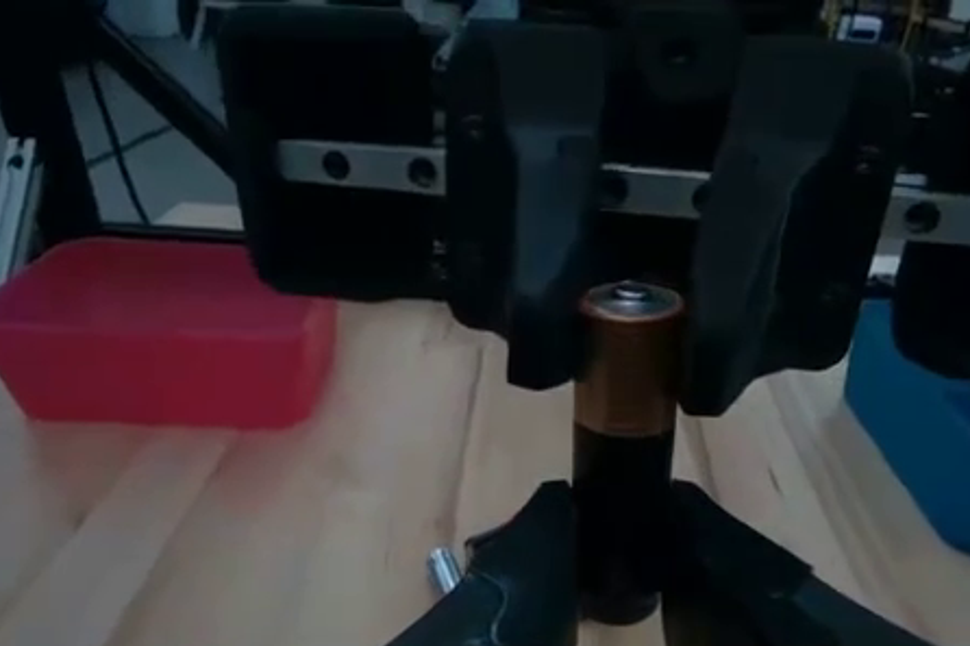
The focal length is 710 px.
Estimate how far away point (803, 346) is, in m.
0.14
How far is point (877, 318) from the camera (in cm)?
46.6
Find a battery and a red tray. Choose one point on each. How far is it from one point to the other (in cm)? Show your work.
Battery: pixel (631, 312), depth ≈ 8.5 cm
Red tray: pixel (138, 333), depth ≈ 37.6 cm
Offset in the image plane ≈ 23.0 cm
Depth offset = 37.6 - 8.5 = 29.1 cm
Straight-line distance = sqrt(offset in the image plane^2 + depth offset^2) = sqrt(23.0^2 + 29.1^2) = 37.1 cm
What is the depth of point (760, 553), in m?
0.08
